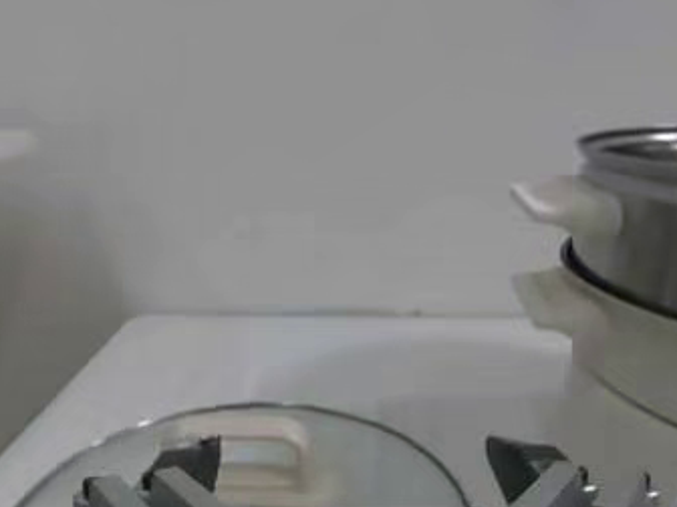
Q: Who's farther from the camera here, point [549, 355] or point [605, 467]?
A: point [549, 355]
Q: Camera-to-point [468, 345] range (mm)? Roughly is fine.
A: 659 millimeters
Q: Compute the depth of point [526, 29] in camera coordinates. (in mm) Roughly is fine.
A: 656 millimeters
